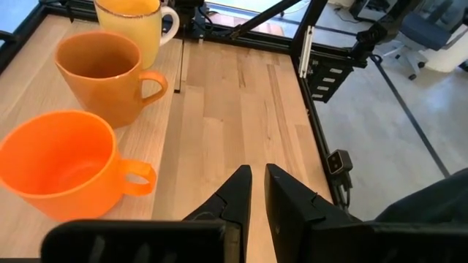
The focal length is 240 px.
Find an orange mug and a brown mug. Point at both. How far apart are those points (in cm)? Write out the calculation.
Orange mug: at (63, 168), depth ~ 25.0 cm
Brown mug: at (98, 55), depth ~ 30.2 cm
Gap in the image plane ~ 13.8 cm
Depth gap = 30.2 - 25.0 = 5.2 cm
Total distance = sqrt(gap in the image plane**2 + depth gap**2) = sqrt(13.8**2 + 5.2**2) = 14.7 cm
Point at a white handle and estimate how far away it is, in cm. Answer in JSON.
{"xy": [164, 13], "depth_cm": 36.8}
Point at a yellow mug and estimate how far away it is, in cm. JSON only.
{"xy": [130, 17], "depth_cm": 31.3}
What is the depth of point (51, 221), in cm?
23.5
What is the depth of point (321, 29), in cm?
288.4
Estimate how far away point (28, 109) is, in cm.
31.9
